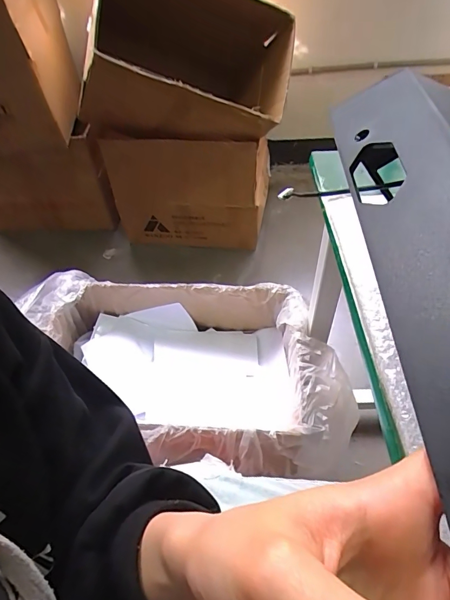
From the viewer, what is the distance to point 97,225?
156.8 cm

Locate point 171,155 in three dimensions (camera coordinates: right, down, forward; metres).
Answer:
(-0.179, -0.482, 1.316)

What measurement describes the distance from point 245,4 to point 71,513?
1.30 meters

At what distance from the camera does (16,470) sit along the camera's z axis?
0.23 m

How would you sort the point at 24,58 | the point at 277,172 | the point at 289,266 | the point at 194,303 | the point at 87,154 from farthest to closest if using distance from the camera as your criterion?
the point at 277,172
the point at 289,266
the point at 87,154
the point at 24,58
the point at 194,303

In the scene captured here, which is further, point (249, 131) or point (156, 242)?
point (156, 242)

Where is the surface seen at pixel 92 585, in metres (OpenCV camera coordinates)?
(-0.076, 0.164, 0.227)

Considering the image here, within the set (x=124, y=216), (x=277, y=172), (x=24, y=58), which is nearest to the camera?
(x=24, y=58)

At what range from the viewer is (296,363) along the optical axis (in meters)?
0.76

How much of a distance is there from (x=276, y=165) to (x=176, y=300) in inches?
49.23

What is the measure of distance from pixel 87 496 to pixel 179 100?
1.05 m

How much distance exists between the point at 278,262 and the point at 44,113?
1.01 m

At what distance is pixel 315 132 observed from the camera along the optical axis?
5.483ft

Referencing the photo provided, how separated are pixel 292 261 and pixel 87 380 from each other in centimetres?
138.4

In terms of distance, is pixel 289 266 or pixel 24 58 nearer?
pixel 24 58

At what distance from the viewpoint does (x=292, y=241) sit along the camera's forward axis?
5.411 ft

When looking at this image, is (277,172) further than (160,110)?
Yes

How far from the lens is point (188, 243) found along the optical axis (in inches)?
61.46

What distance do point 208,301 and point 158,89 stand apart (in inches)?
23.23

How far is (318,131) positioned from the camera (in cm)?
165.1

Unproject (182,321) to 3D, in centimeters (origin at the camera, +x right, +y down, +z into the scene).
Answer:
(-10.5, 5.4, 96.9)

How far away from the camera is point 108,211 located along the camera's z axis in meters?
1.52

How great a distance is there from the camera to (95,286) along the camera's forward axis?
0.90m
